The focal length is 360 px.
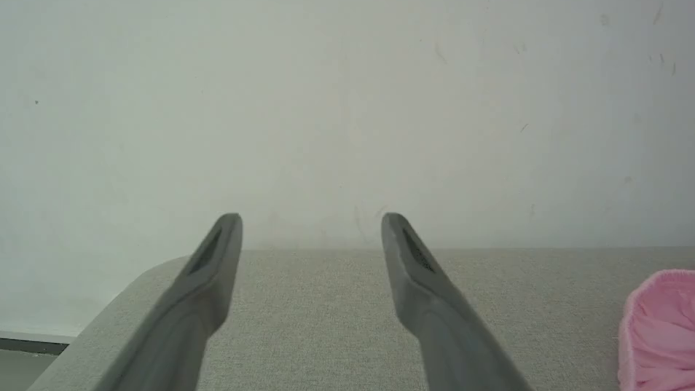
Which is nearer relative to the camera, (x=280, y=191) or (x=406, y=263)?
(x=406, y=263)

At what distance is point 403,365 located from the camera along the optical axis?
0.28m

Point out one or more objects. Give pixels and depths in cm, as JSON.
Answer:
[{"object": "pale wall", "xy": [327, 65], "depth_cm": 49.2}, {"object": "garment", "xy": [682, 349], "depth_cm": 26.7}]

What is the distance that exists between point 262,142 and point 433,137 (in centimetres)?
25.8

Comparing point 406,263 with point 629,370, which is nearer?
point 406,263

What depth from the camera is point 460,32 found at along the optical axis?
465mm

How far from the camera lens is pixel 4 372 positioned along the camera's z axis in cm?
79.0

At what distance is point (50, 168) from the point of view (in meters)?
0.59

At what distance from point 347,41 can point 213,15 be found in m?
0.19

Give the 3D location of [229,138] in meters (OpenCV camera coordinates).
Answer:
(-0.186, -0.088, 0.548)

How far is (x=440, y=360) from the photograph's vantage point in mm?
70

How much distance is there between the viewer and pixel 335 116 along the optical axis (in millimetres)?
523

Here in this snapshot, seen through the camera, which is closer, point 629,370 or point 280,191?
point 629,370

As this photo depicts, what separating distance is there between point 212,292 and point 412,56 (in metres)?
0.47

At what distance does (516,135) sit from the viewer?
52.2cm

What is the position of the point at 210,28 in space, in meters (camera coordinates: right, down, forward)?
(-0.193, -0.235, 0.477)

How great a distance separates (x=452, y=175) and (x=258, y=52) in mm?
337

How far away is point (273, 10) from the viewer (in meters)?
0.46
